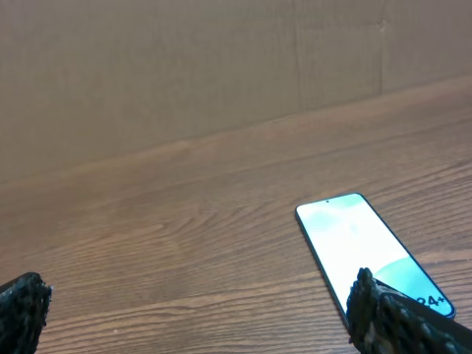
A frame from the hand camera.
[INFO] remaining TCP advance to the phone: 17.3 cm
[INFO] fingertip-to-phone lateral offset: right 14.3 cm
